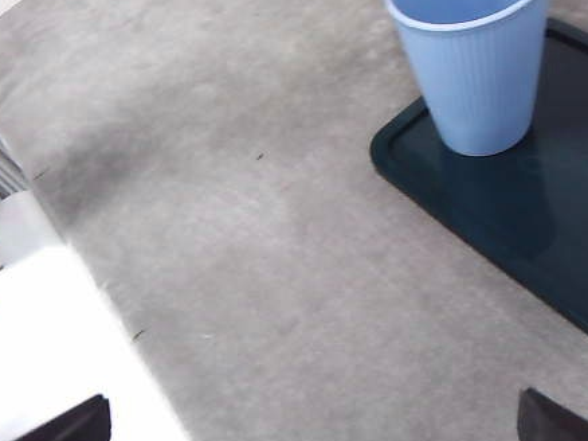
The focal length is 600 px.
Measured from the camera, the tray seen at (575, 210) is 331 mm away.
Laterally, the tray lies away from the gripper tips by 142 mm right.
